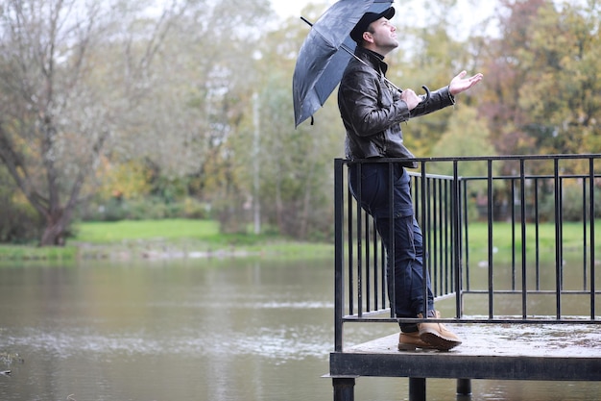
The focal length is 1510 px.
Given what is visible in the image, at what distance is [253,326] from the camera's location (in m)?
17.8

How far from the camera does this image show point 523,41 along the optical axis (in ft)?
227

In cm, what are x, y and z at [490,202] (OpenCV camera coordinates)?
(100, 1, 803)

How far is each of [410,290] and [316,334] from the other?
8.21m

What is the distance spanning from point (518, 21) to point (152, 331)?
53.4 meters

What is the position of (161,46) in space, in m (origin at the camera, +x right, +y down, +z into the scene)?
(-5.04, -5.58, 55.01)

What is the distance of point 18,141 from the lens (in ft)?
173

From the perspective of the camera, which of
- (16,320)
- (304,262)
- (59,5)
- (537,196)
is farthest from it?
(59,5)

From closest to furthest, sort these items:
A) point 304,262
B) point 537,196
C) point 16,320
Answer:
point 537,196 → point 16,320 → point 304,262

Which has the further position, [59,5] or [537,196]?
[59,5]

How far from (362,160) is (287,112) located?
52583mm

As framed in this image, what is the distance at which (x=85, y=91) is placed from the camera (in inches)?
2019

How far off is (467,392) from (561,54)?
50983 millimetres

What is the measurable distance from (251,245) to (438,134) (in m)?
24.5

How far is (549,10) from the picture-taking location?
61.4m

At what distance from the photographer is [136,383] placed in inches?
468

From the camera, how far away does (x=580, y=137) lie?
198 feet

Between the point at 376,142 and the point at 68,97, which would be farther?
the point at 68,97

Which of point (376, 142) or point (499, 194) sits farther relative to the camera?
point (499, 194)

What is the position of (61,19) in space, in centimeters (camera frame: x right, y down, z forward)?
(-780, -590, 4954)

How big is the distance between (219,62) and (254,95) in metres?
2.12

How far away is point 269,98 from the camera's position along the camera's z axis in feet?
200

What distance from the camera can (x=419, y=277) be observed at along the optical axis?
8420 millimetres
